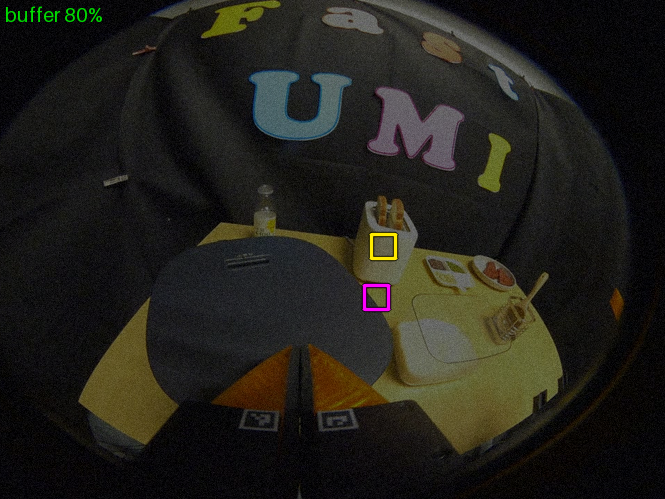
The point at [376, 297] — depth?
roughly 0.504 meters

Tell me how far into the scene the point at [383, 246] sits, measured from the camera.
roughly 0.486 meters

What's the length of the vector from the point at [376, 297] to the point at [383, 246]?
roughly 0.137 meters

